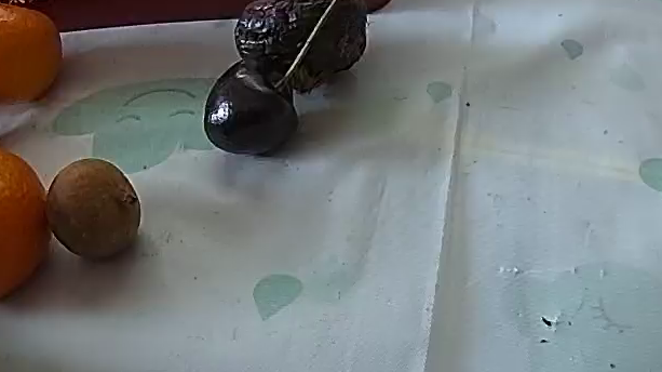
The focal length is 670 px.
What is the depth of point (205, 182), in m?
0.174
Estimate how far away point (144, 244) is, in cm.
16.2
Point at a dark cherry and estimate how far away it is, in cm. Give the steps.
Location: (250, 116)
Edges: (222, 150), (271, 84)
Span in pixels = √((271 − 222)² + (150 − 84)²) = 82 px
Physical span ≈ 2.2 cm
Depth = focal length × physical span / span in pixels = 670 × 2.2 / 82 = 18.0 cm
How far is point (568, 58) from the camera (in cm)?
20.3
